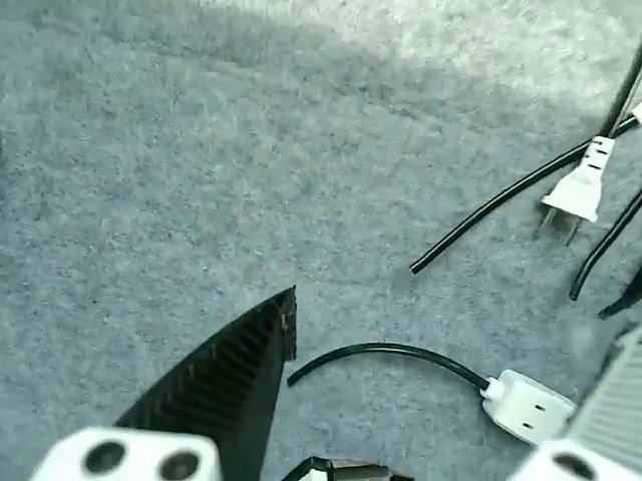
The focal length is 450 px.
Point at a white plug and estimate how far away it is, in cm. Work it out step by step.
Position in the image: (520, 405)
Opposite edges: (510, 432), (538, 383)
Span in the image = √((538 - 510)² + (432 - 383)²) = 56 px
Actual span ≈ 3.0 cm
Distance = focal length · actual span / span in the image = 450 · 3.0 / 56 = 24.1 cm
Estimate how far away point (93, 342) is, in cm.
25.3
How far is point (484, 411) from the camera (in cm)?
26.2
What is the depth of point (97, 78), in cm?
21.4
